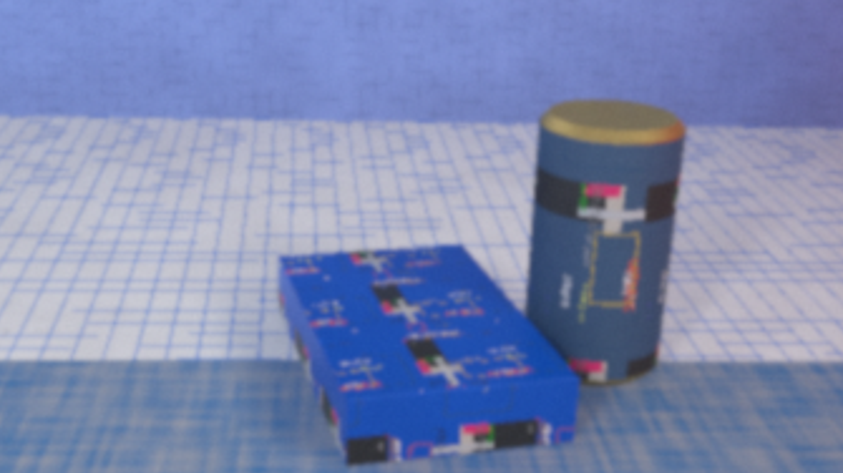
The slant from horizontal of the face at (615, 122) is 2°.
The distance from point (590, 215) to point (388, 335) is 10 centimeters.
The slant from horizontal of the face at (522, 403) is 90°.
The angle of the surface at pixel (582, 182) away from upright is 0°.
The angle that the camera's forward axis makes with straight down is 70°.
